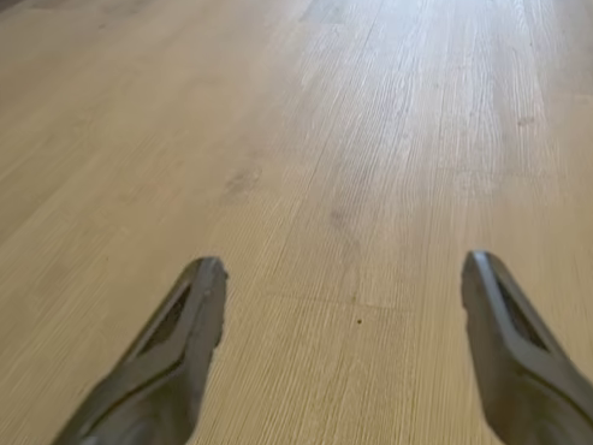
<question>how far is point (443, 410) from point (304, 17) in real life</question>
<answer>approx. 1157 millimeters</answer>
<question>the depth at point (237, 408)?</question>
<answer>approx. 601 millimeters</answer>
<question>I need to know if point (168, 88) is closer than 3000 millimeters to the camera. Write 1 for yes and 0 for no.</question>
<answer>1</answer>
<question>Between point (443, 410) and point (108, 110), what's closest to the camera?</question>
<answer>point (443, 410)</answer>
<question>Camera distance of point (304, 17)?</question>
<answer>approx. 1493 millimeters</answer>
